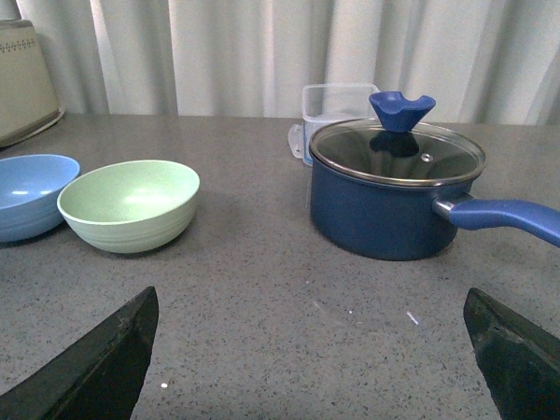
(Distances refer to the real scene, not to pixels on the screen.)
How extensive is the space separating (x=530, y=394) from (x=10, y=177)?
1.741ft

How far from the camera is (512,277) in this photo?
346 mm

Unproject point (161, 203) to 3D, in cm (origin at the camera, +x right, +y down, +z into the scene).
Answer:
(-13.9, -0.8, 43.2)

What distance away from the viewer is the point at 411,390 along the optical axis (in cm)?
24.6

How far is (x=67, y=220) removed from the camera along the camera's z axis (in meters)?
0.328

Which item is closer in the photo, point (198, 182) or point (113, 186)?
point (198, 182)

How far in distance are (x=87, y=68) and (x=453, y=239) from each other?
0.752 metres

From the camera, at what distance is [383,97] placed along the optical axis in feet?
1.240

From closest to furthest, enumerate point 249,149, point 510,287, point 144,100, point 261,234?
point 510,287, point 261,234, point 249,149, point 144,100

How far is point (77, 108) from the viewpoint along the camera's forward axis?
78.3 centimetres

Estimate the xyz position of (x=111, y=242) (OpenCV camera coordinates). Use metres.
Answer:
(-0.151, 0.029, 0.329)

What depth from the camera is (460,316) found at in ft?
0.997

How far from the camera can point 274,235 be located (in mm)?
400

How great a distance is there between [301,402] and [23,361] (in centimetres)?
20.0

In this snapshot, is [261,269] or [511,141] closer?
[261,269]

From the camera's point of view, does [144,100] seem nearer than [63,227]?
No

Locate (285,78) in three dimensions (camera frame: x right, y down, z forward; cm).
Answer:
(1.0, -25.5, 72.3)

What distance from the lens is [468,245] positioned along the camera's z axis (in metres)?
0.387

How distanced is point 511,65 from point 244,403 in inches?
31.01

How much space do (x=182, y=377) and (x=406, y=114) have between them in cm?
29.0

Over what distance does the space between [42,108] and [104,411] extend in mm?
787

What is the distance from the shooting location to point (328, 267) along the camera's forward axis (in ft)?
1.169

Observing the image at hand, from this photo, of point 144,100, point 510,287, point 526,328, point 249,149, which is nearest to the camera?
point 526,328
